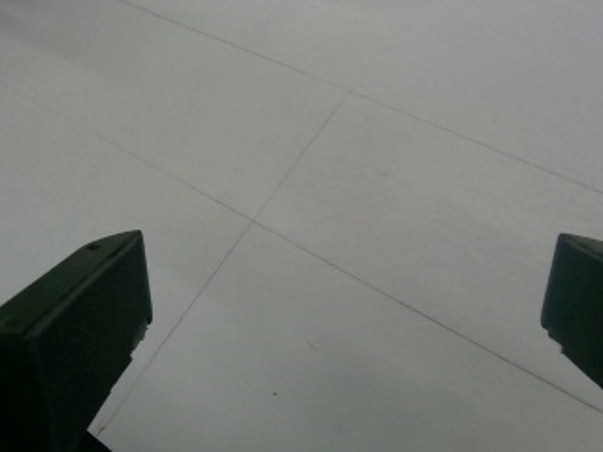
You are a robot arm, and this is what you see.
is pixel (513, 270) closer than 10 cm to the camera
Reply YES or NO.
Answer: NO
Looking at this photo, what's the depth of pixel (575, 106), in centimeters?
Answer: The depth is 20.8 cm.
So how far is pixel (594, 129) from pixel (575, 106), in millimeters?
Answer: About 16 mm.
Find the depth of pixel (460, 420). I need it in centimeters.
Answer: 15.2 cm or so.
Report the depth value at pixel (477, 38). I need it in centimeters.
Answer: About 23.5 cm.
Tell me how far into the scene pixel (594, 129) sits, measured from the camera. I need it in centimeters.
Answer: 20.2 cm or so.
